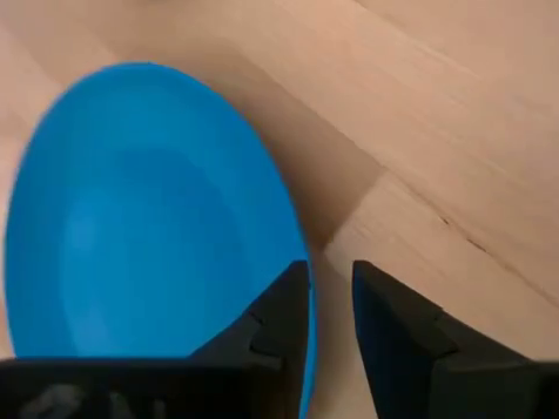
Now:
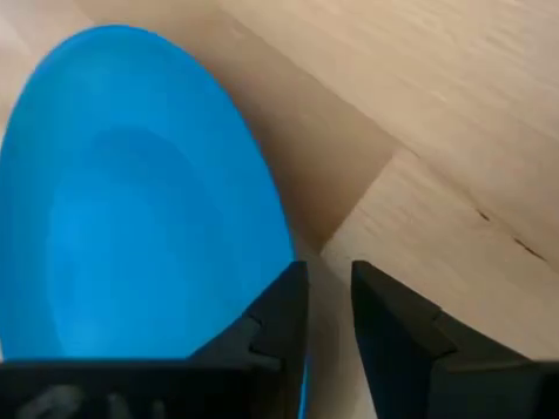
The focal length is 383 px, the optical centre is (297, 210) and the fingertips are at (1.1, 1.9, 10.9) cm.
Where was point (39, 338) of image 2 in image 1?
[52, 335]
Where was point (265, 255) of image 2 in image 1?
[277, 256]
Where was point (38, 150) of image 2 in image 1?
[59, 163]
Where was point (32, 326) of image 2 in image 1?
[45, 324]
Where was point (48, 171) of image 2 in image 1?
[68, 182]
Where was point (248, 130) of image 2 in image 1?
[266, 154]
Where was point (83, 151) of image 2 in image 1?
[106, 166]
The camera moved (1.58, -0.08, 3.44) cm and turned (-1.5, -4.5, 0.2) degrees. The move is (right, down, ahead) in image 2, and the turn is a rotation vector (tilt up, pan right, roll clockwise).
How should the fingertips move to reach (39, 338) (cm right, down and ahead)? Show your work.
Same point in image 1: (52, 335)
Lens distortion: small
Without the rotation = (52, 335) rotated by (1.5, 4.5, -0.2) degrees = (95, 319)
Shift in x = 95 - 39 = 56 px
Pixels from centre = 95 - 297 = -202 px
Depth = (focal length * move right - pixels from centre * move ahead) / shift = (383 * 1.58 - (-202) * 3.44) / 56 = (605.14 - (-694.88)) / 56 = 1300.02 / 56 = 23.2 cm
Right of the camera: about -15.9 cm
Down from the camera: about 7.9 cm
From the fingertips = (right, down, depth) - fingertips = (-15.9, 7.9, 23.2) - (1.1, 1.9, 10.9) = (-17.0, 6.0, 12.3) cm
Between the fingers? no
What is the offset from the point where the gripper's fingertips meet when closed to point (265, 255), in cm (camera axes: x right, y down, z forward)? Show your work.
Same point in image 1: (277, 256)
Lens distortion: small
Without the rotation = (277, 256) rotated by (1.5, 4.5, -0.2) degrees = (307, 246)
Shift in x = 307 - 265 = 42 px
Pixels from centre = 307 - 297 = 10 px
Depth = (focal length * move right - pixels from centre * move ahead) / shift = (383 * 1.58 - 10 * 3.44) / 42 = (605.14 - 34.4) / 42 = 570.74 / 42 = 13.6 cm
Right of the camera = (x - centre x) * depth / focal length = (265 - 297) * 13.6 / 383 = -1.1 cm
Down from the camera = (y - centre y) * depth / focal length = (255 - 210) * 13.6 / 383 = 1.6 cm
From the fingertips = (right, down, depth) - fingertips = (-1.1, 1.6, 13.6) - (1.1, 1.9, 10.9) = (-2.2, -0.3, 2.7) cm
Between the fingers? no
